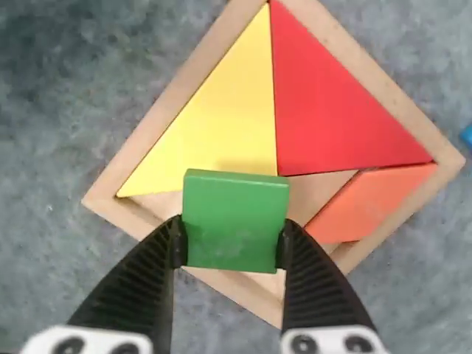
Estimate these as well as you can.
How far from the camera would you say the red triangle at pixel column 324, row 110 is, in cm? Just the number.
14.8
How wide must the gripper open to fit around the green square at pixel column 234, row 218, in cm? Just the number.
3.8
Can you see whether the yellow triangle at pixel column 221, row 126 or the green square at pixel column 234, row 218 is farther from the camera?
yellow triangle
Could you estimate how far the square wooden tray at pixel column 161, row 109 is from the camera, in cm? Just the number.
14.2
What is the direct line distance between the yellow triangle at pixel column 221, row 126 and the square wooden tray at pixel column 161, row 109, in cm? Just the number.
2.7
